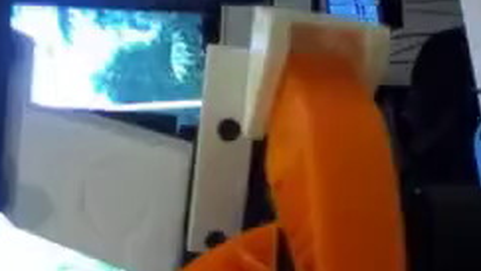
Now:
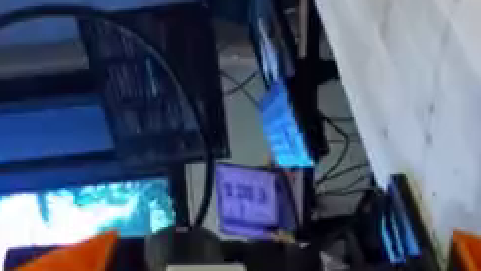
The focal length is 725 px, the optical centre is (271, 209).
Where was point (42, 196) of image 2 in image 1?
[63, 10]
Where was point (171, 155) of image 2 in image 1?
out of view
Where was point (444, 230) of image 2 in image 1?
out of view
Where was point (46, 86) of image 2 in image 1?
out of view
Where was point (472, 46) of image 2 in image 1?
out of view
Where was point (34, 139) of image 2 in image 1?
out of view
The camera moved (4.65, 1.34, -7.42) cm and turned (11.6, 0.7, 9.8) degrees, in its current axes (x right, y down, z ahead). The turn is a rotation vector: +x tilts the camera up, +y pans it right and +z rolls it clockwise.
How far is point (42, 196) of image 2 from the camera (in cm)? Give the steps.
In image 1: (63, 10)
Lens distortion: small
Corrected for the turn = (63, 10) rotated by (-11.6, -0.7, -9.8) degrees = (42, 198)
Shift in y = 198 - 196 = 2 px, too small to triangulate
Estimated depth ≈ 355.5 cm
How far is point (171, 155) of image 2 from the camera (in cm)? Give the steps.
In image 1: out of view, so can't triangulate
Estimated depth ≈ 236.2 cm
